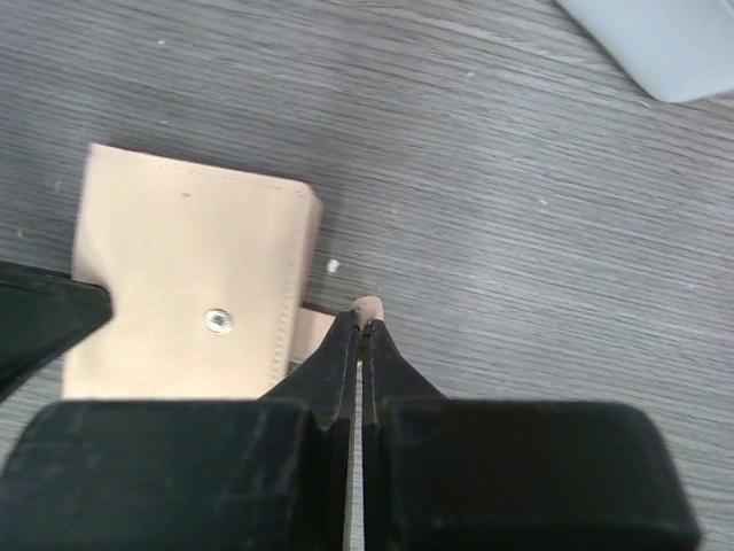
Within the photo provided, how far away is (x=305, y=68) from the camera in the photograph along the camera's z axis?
15.4 cm

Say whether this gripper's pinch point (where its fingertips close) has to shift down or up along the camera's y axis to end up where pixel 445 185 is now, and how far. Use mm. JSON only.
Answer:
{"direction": "up", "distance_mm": 51}

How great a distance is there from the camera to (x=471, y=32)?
154 mm

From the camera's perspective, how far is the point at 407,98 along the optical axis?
0.516 feet

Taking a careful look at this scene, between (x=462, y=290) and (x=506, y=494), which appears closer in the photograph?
(x=506, y=494)

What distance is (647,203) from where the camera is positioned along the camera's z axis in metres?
0.17

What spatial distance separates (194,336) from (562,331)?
0.14 metres

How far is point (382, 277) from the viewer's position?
6.67 inches

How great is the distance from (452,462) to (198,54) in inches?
6.38

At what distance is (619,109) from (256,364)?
0.518 ft

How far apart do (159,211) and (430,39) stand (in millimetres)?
108

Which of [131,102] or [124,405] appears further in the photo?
[131,102]

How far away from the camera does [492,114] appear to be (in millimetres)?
159

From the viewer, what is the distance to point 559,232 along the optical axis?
16.9 cm

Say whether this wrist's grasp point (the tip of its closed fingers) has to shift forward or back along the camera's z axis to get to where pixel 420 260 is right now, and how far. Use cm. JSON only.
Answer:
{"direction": "forward", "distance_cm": 1.9}

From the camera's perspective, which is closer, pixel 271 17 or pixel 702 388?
pixel 271 17

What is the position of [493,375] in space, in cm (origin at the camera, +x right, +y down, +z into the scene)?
(5.0, 4.0, 17.9)

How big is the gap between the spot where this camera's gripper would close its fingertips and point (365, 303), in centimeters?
2.1

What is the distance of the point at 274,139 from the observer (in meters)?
0.16

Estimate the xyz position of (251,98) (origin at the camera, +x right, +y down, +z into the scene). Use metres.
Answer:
(-0.041, -0.061, 0.155)

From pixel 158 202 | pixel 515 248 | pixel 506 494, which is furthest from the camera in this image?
pixel 515 248

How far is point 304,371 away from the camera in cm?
9.7

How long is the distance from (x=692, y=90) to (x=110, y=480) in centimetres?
18.3

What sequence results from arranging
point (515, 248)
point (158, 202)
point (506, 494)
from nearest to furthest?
point (506, 494), point (158, 202), point (515, 248)

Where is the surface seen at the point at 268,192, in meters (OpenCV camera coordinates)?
(-0.032, -0.026, 0.142)

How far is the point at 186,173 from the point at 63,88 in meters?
0.06

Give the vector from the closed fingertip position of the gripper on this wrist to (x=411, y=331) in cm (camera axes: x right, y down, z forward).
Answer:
(1.9, 0.4, 2.5)
